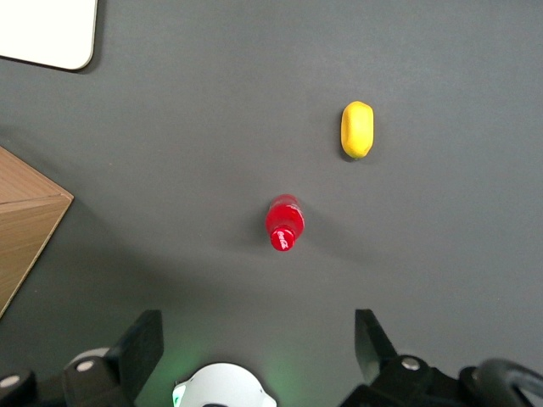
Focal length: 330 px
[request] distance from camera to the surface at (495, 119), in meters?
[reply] 0.511 meters
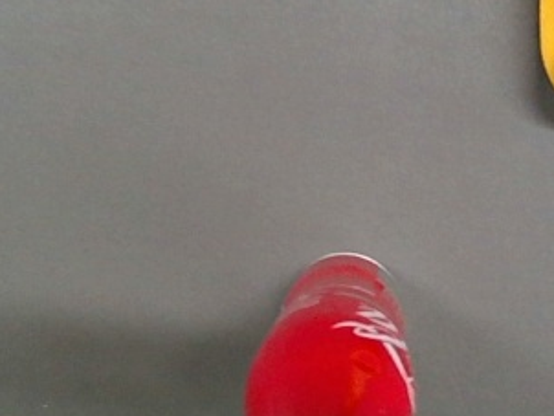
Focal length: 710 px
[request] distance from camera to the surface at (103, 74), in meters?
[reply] 0.323 meters
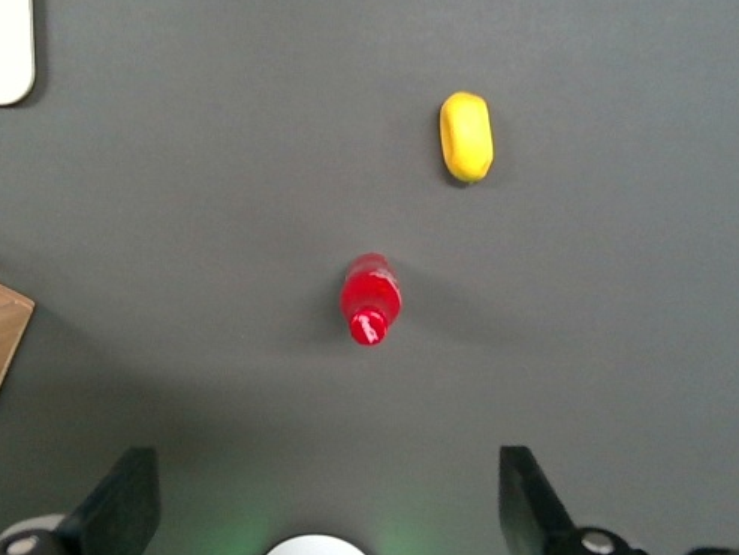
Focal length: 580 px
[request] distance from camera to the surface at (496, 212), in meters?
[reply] 0.589 meters
